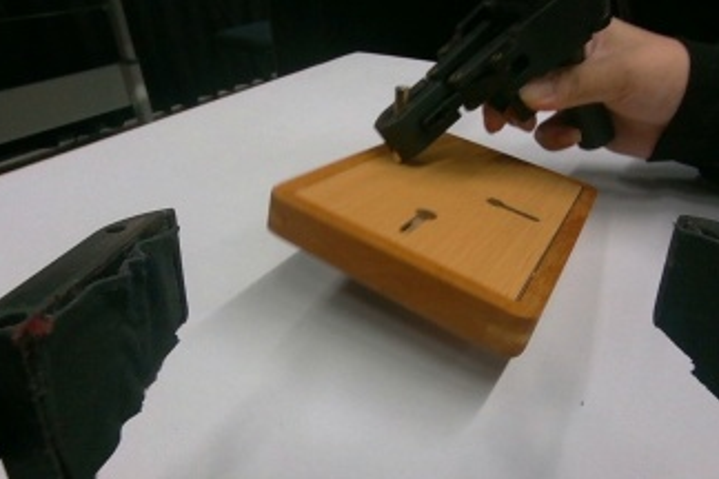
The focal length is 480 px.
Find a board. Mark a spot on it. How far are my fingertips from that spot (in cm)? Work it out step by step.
Where the fingertips would meet: pixel (416, 245), depth ~ 11.4 cm
Board: pixel (438, 222), depth ~ 21.6 cm
Forward = object depth - fingertip depth = 21.6 - 11.4 = 10.2 cm
Right of the fingertips ~ 1.9 cm
Down from the fingertips ~ -0.3 cm
Distance = sqrt(forward**2 + right**2 + down**2) = sqrt(10.2**2 + 1.9**2 + (-0.3)**2) = 10.4 cm
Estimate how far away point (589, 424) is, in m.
0.179
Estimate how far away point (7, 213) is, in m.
0.327
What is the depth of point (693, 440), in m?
0.172
